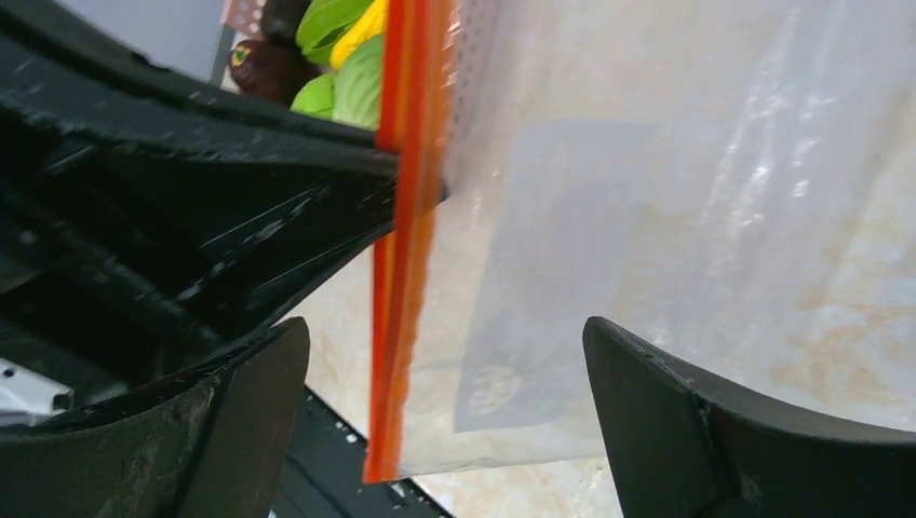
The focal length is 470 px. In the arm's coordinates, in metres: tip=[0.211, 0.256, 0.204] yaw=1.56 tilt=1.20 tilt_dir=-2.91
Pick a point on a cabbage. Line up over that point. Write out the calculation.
Cabbage: at (358, 85)
Going straight down, the gripper lands at: (602, 356)
Gap right in the picture ~ -0.133 m
Gap up in the picture ~ 0.192 m
Picture right, in the arm's axes = (cos(yaw), sin(yaw)) = (cos(1.56), sin(1.56)) = (0.011, 1.000)
Picture up, in the arm's axes = (-sin(yaw), cos(yaw)) = (-1.000, 0.011)
Move = gap right * picture right + gap up * picture up = -0.133 * (0.011, 1.000) + 0.192 * (-1.000, 0.011) = (-0.193, -0.131) m
Goal = tip + move = (0.211, 0.256) + (-0.193, -0.131) = (0.018, 0.125) m
Distance to move = sqrt((-0.193)**2 + (-0.131)**2) = 0.233 m
Lined up before the move (within 0.02 m)? 0.233 >= 0.02, so no
